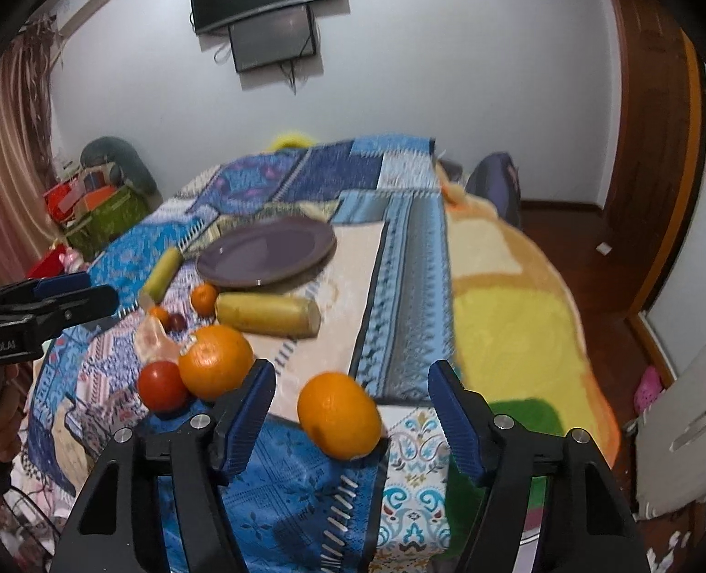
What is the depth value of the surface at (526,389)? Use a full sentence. The z-distance from the camera to the surface at (526,389) is 0.192 m.
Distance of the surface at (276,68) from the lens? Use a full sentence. In camera coordinates, the surface at (276,68) has a depth of 1.032 m.
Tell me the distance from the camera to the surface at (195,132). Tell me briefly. The scene depth at the surface at (195,132) is 1.194 m.
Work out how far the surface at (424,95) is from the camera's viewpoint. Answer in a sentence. The distance between the camera and the surface at (424,95) comes out to 1.133 m.
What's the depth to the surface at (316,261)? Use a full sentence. The estimated depth of the surface at (316,261) from the camera is 0.320 m.
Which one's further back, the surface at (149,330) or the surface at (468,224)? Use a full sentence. Of the surface at (149,330) and the surface at (468,224), the more remote from the camera is the surface at (468,224).
